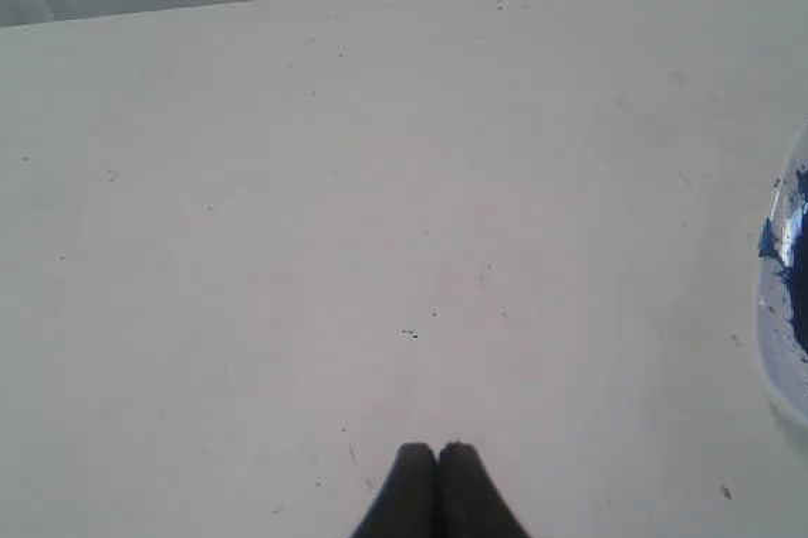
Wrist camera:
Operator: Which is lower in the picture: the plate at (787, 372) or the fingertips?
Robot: the fingertips
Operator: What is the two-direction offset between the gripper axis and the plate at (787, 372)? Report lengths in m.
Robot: 0.141 m to the right / 0.049 m down
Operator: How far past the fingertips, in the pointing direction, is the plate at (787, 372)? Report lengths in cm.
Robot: roughly 15.2 cm
